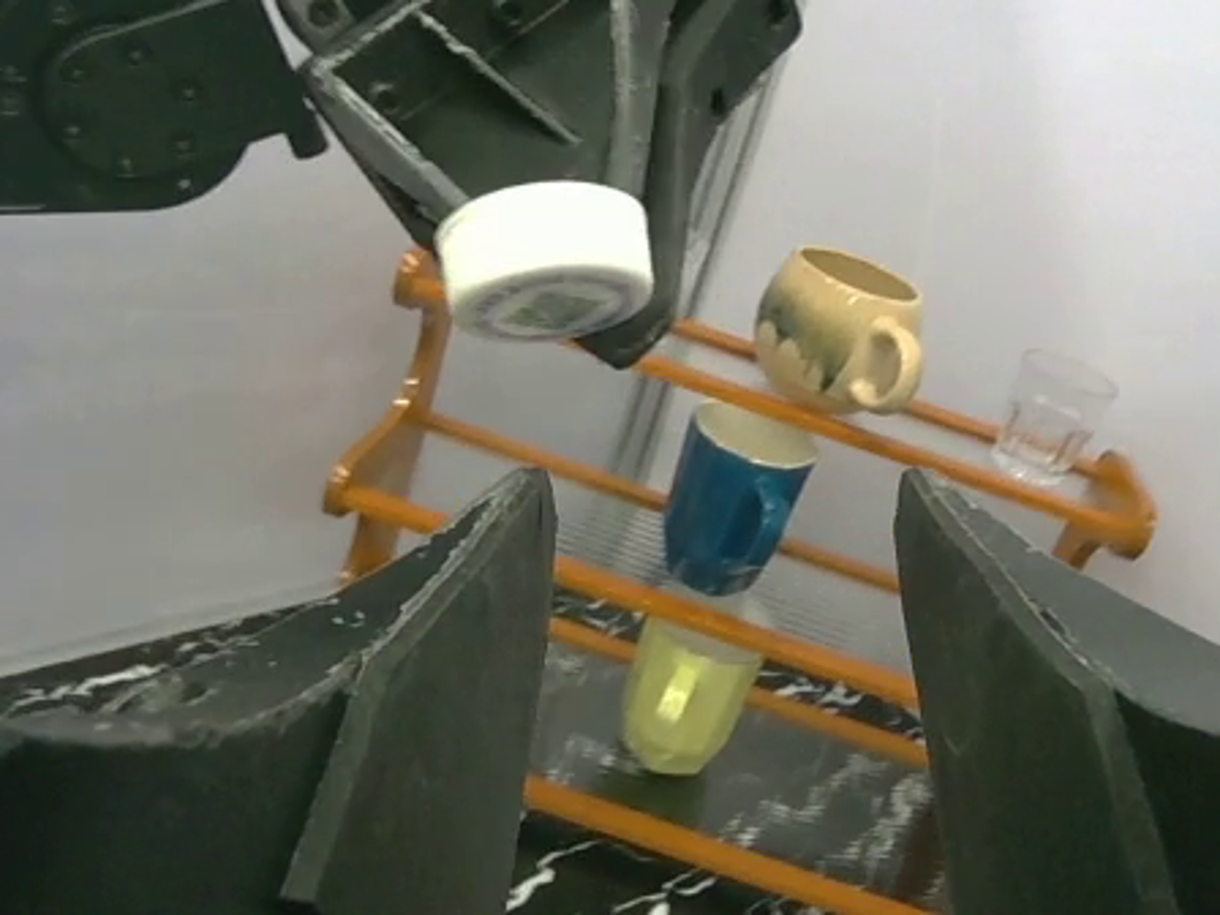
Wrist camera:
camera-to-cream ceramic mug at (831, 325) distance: 63.6 centimetres.
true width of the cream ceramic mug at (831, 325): 10.1 centimetres.
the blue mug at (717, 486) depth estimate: 64.8 centimetres.
